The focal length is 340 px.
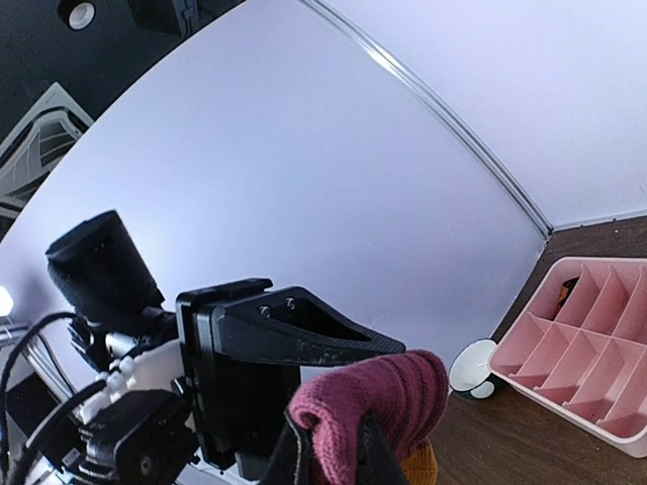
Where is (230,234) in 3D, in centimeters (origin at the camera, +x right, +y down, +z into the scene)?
(-18.5, -1.0, 63.4)

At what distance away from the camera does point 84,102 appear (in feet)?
6.30

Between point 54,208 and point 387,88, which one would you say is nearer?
point 54,208

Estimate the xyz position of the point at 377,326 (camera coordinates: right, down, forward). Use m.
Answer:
(0.098, 0.174, 0.669)

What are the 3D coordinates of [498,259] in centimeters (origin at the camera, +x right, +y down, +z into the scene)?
(40.2, 4.5, 74.3)

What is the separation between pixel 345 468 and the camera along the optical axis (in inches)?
2.49

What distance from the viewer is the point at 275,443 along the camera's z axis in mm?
150

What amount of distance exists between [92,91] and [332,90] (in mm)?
2356

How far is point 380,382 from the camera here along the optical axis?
3.58 inches

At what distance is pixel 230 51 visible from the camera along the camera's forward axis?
669 millimetres

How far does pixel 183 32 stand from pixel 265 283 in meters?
3.01

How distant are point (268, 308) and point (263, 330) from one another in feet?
0.06

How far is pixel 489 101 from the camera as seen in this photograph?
62.6cm

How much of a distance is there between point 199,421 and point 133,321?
0.242ft

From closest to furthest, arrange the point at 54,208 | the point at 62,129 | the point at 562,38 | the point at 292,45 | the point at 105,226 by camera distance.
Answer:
1. the point at 105,226
2. the point at 562,38
3. the point at 54,208
4. the point at 292,45
5. the point at 62,129

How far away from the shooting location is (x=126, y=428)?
0.283 ft

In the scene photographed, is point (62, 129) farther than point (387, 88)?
Yes

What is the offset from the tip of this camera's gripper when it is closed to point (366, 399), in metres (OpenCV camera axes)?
(0.008, -0.013, -0.009)

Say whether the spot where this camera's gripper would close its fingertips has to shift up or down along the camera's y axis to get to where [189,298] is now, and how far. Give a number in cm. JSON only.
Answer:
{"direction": "up", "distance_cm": 2.7}

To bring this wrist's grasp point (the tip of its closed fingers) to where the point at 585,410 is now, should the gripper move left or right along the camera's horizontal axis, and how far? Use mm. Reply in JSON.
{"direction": "right", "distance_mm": 322}

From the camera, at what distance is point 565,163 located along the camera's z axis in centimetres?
57.9

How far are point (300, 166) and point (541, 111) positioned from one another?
0.49 m

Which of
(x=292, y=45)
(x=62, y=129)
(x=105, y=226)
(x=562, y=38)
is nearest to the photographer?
(x=105, y=226)

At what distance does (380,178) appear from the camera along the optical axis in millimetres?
703

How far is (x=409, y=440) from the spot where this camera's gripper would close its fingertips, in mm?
28

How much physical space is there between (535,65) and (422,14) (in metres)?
0.25

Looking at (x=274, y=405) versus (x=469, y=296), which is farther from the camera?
(x=469, y=296)
